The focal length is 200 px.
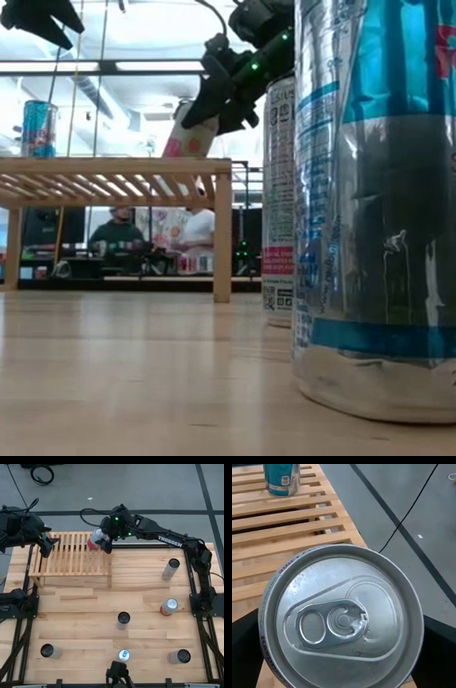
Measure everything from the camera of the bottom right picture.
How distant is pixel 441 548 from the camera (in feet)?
5.942

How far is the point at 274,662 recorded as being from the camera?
6.7 cm

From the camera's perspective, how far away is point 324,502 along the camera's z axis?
30.6 cm

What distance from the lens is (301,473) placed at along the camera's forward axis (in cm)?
33.9

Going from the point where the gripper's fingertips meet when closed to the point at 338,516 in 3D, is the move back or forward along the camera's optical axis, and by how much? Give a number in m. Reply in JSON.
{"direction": "forward", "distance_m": 0.181}

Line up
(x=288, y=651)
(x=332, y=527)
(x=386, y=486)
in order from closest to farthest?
(x=288, y=651) → (x=332, y=527) → (x=386, y=486)

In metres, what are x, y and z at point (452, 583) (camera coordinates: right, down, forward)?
(0.790, 0.053, 1.614)

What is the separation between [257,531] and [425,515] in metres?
2.055

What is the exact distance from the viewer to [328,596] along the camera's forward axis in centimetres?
7.5

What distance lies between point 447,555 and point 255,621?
191.4 centimetres

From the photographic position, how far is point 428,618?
3.59 inches

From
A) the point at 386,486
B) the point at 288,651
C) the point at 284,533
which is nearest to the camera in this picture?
the point at 288,651

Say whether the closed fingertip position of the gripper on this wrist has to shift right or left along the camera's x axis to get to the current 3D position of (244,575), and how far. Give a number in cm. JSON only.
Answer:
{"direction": "left", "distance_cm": 10.3}

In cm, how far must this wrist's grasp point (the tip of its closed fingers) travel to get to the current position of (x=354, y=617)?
3.7

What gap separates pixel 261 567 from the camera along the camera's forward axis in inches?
8.58

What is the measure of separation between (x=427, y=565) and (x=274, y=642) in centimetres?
174.4

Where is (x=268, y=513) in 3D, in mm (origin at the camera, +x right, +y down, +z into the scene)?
(-109, -91, 280)

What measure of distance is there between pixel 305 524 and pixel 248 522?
7.8cm

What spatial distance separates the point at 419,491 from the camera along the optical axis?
7.385ft

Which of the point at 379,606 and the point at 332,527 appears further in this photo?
the point at 332,527

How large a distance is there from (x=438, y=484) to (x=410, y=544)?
3.565ft

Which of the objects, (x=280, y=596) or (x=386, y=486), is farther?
(x=386, y=486)

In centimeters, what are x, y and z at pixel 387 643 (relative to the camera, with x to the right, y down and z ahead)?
(1.5, 2.4, 7.4)

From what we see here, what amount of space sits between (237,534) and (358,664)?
23.6 cm

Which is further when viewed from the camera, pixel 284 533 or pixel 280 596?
pixel 284 533

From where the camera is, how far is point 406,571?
1.603 metres

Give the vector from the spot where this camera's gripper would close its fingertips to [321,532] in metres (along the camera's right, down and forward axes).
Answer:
(-0.025, -0.078, 0.168)
